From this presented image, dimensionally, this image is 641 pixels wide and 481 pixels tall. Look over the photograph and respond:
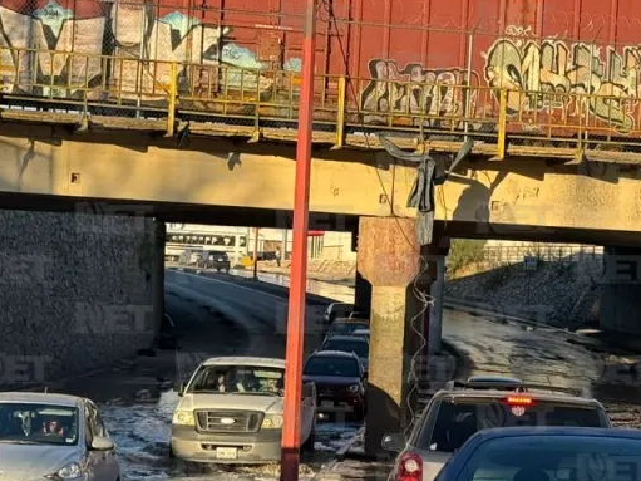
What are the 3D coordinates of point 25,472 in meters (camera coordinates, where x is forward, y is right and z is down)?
(16.17, -2.82, 2.22)

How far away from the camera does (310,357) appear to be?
117ft

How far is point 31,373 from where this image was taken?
1645 inches

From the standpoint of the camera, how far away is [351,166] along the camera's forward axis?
98.1 feet

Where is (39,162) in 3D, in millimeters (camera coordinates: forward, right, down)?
(28298, -4716, -1306)

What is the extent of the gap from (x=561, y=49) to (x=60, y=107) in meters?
9.45

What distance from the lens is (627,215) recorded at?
101 ft

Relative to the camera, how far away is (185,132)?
93.1 ft

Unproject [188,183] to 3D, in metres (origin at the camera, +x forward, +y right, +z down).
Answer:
(29.11, -2.27, -0.97)

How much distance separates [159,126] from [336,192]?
364 centimetres

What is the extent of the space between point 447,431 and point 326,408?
2043cm

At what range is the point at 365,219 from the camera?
3014 centimetres

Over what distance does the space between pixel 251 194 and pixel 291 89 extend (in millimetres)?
1978

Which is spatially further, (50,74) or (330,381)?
(330,381)

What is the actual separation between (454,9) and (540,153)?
3681 mm

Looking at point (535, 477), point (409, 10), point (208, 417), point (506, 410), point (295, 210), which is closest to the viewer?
point (535, 477)

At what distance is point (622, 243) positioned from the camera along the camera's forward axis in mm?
33749

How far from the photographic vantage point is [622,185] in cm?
3067

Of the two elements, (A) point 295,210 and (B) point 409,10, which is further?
(B) point 409,10

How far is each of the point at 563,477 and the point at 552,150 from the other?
22.6m

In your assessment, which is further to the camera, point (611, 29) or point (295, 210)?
point (611, 29)

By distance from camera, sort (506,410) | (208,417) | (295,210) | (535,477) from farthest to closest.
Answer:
(208,417), (295,210), (506,410), (535,477)

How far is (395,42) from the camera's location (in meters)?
30.7
